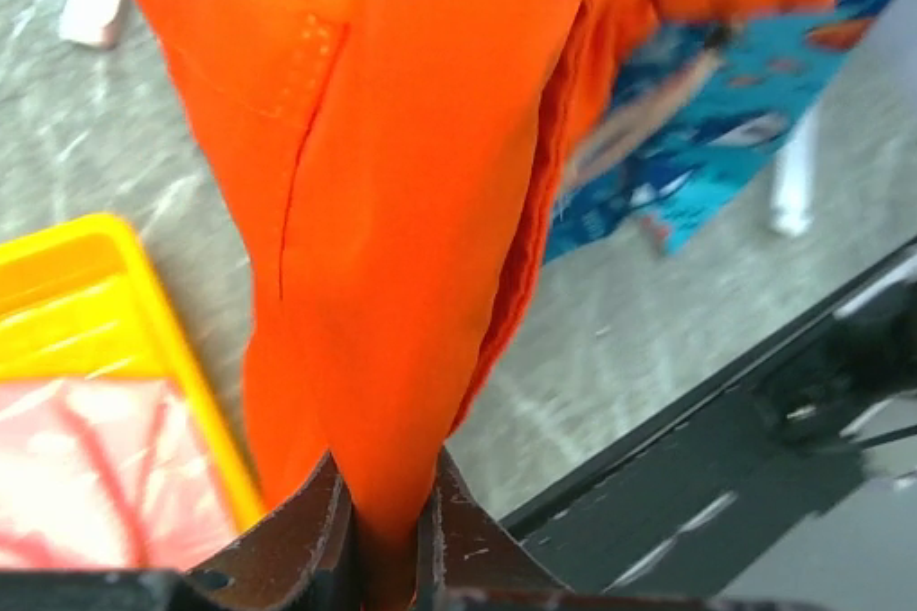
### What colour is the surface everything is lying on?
The surface is grey, with some lighter streaks.

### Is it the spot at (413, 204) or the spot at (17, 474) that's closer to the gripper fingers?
the spot at (413, 204)

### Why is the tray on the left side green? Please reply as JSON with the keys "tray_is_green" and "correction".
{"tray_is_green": false, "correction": "The tray on the left is yellow, not green."}

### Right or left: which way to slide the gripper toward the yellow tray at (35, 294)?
left

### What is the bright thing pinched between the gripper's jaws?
It's a piece of orange fabric with stitched seams, probably a garment.

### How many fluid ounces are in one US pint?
There are 16 US fluid ounces in one US pint.

